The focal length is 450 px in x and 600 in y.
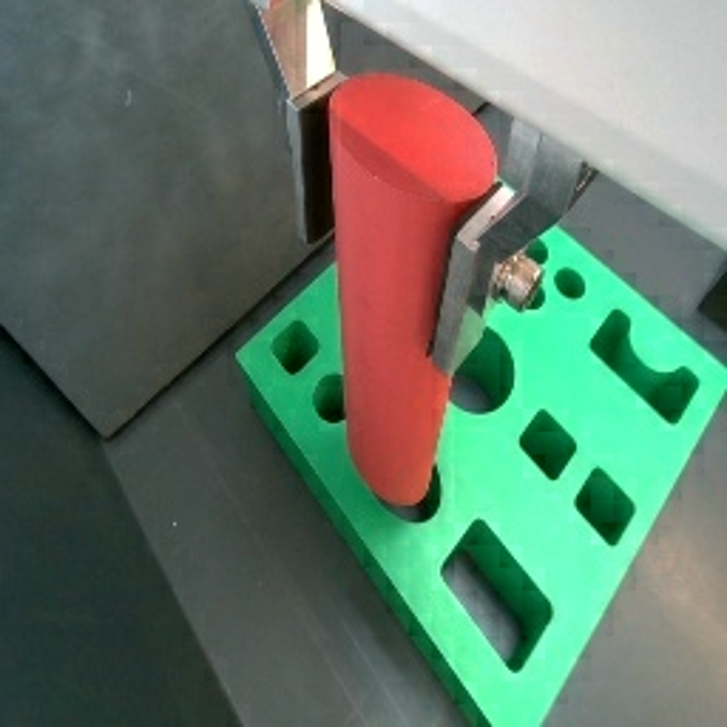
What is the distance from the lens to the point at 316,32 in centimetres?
13.3

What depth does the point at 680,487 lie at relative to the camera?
0.31 metres

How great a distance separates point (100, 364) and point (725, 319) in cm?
48.6

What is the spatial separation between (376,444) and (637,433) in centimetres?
18.3

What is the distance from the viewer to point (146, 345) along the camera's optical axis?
0.33 metres

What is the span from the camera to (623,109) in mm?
63

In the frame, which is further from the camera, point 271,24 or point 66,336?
point 66,336

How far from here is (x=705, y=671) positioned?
0.865 ft

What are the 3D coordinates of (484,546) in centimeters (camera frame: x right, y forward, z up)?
(7.8, 26.7, -8.1)

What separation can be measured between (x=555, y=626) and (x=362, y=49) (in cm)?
37.1

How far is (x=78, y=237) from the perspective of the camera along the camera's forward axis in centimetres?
30.2

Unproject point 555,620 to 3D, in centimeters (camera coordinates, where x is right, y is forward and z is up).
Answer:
(10.4, 23.0, -9.9)

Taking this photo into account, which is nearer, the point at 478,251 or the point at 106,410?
the point at 478,251

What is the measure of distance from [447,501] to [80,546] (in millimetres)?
202

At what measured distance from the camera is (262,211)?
1.200 feet

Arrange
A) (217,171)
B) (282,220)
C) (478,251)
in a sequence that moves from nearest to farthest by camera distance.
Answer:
(478,251) → (217,171) → (282,220)

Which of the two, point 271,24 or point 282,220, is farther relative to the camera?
point 282,220

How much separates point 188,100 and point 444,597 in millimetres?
309

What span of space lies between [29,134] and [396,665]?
340mm

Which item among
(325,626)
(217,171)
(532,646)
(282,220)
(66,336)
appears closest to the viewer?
(532,646)

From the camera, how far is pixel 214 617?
279mm

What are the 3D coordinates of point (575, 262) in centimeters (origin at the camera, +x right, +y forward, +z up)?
(16.3, 32.7, 5.8)

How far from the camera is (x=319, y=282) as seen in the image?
0.32 m
